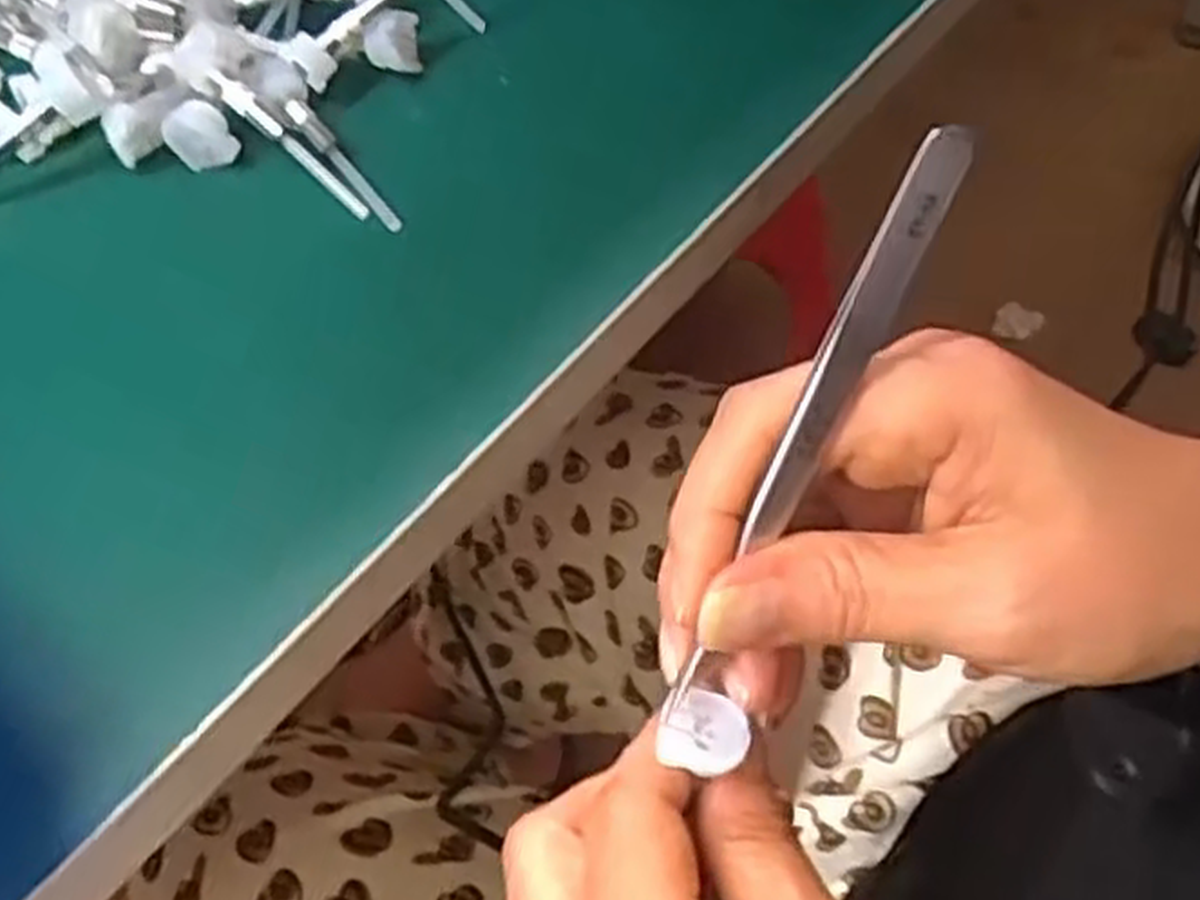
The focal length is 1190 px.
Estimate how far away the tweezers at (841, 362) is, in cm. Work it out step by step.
Edges: (962, 128), (750, 552)
Real span parallel to the image plane ≈ 9.2 cm
Apparent span = √((962 - 750)² + (552 - 128)²) = 474 px
Distance = focal length × real span / apparent span = 1190 × 9.2 / 474 = 23.1 cm
